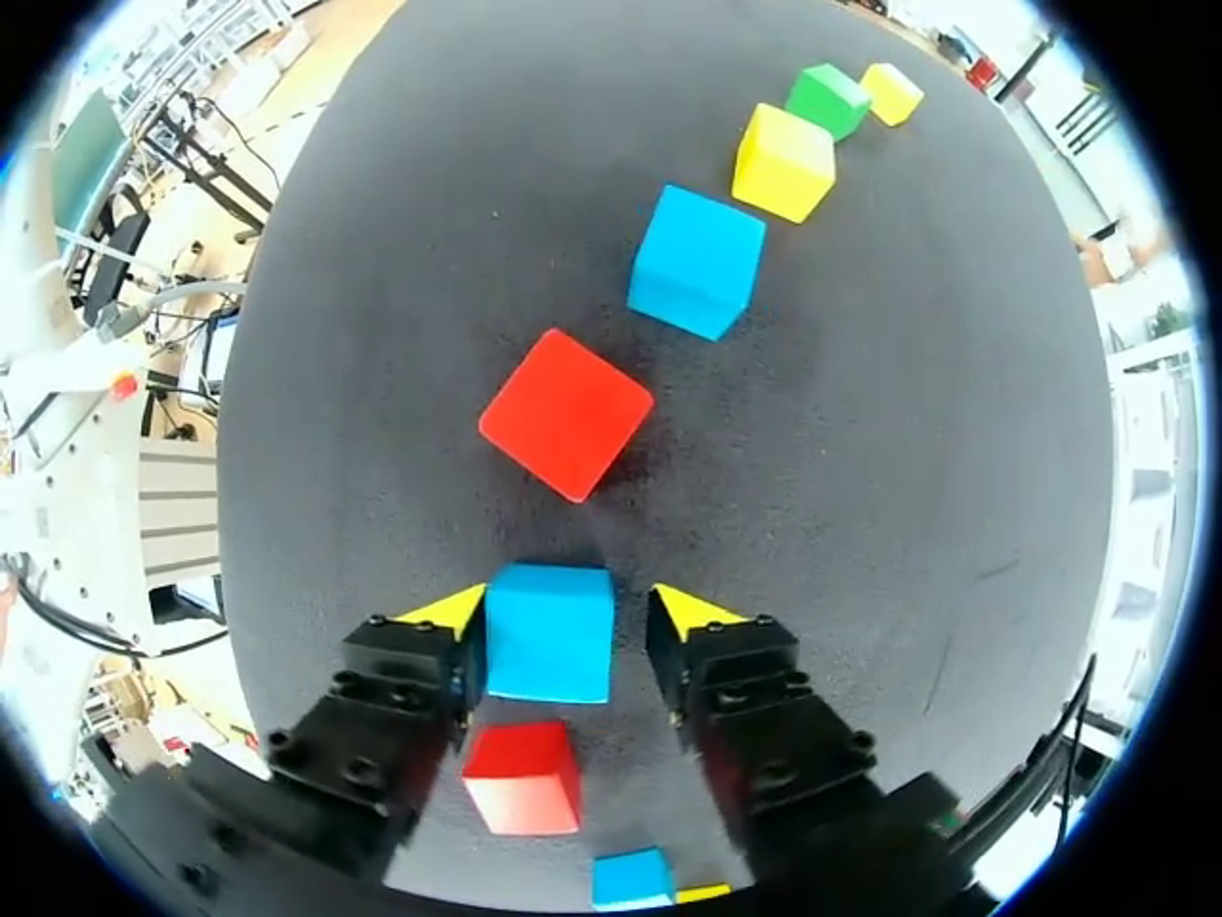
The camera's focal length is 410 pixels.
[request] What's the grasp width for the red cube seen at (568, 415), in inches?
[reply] 1.2 inches.
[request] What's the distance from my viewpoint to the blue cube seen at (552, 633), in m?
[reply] 0.085 metres.
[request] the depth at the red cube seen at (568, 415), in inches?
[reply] 3.5 inches.
